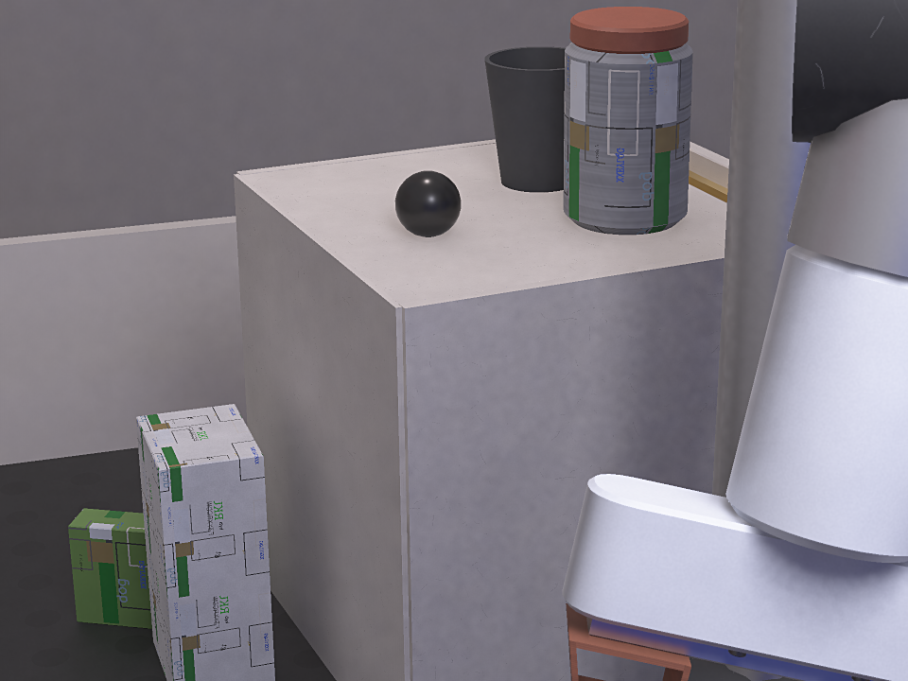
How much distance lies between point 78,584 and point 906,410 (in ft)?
3.002

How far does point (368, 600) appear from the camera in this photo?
1152 mm

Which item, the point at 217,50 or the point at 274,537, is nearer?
the point at 274,537

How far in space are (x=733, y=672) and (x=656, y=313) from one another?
0.769 ft

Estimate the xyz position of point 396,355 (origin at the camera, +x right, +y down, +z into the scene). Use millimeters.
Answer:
(-31, 8, 1039)

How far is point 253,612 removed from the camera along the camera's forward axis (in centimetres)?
120.6

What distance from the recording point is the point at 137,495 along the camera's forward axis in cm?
150.6

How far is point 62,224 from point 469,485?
2.678 meters

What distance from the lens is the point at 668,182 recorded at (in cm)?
113.4

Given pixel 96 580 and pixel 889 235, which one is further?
pixel 96 580

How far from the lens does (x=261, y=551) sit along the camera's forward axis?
3.914 feet

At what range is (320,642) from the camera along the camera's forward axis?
4.136 ft

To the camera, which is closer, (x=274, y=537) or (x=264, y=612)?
(x=264, y=612)

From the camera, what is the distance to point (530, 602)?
112.5cm

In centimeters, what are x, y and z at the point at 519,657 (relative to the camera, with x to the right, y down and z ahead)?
(3.9, 19.0, 113.5)

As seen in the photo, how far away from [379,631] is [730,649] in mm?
651

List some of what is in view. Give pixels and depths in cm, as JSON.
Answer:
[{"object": "cup", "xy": [529, 116], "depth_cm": 120.7}, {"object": "box", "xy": [206, 545], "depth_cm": 118.0}]

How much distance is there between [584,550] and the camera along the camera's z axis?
0.508 m
